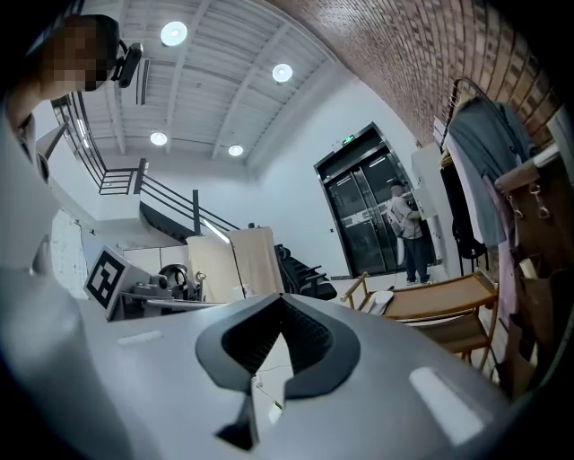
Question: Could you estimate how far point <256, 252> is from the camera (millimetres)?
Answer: Approximately 2985 mm.

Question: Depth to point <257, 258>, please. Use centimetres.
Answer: Approximately 295.8 cm.

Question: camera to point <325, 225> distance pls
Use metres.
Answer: Approximately 3.633 m.

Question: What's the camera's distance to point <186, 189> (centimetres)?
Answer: Approximately 403.4 cm.

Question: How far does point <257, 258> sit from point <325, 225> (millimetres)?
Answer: Approximately 1981 mm.

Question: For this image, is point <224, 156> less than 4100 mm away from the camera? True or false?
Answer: False.

